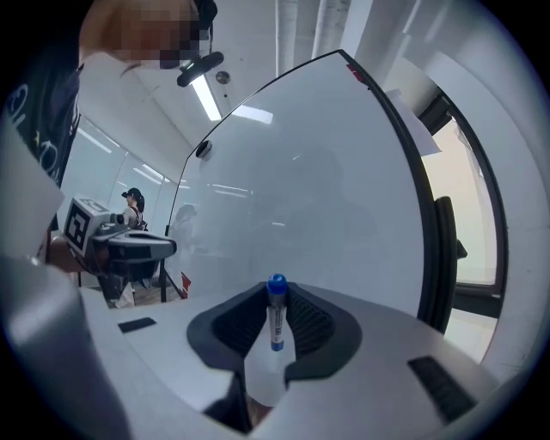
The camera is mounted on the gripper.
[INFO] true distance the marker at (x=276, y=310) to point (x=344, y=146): 24.0 cm
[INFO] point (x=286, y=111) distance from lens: 28.0 cm
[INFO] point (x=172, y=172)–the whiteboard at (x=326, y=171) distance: 401.6 cm
